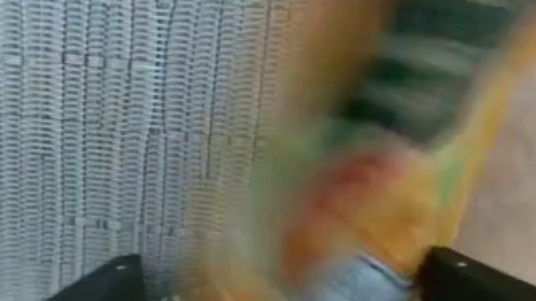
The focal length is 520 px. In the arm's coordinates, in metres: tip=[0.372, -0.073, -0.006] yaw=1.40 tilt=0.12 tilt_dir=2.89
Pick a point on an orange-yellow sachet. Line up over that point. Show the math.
Orange-yellow sachet: at (356, 200)
Going straight down, the gripper lands at: (277, 263)
Error right in the picture ≈ 0.011 m
Error up in the picture ≈ 0.018 m
Picture right, in the arm's axes = (cos(yaw), sin(yaw)) = (cos(1.40), sin(1.40)) = (0.170, 0.985)
Picture up, in the arm's axes = (-sin(yaw), cos(yaw)) = (-0.985, 0.170)
Move = error right × picture right + error up × picture up = 0.011 × (0.170, 0.985) + 0.018 × (-0.985, 0.170) = (-0.016, 0.014) m
Goal = tip + move = (0.372, -0.073) + (-0.016, 0.014) = (0.356, -0.059) m
Length of the move = √((-0.016)² + 0.014²) = 0.021 m
Lined up before the move (within 0.02 m)? 0.021 ≥ 0.02, so no
